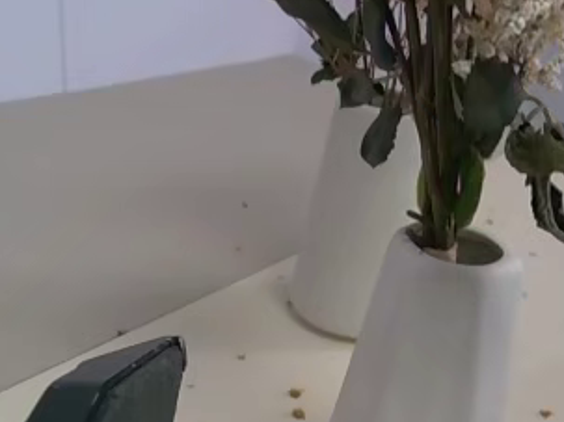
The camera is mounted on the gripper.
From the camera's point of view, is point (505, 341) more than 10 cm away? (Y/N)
Y
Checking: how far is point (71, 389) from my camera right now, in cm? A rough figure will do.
about 8 cm
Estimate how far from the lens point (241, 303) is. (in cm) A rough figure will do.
about 46 cm
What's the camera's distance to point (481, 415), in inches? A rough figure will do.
about 9 in
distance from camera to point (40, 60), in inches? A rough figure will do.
about 31 in
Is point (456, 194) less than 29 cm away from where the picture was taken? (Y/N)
Y
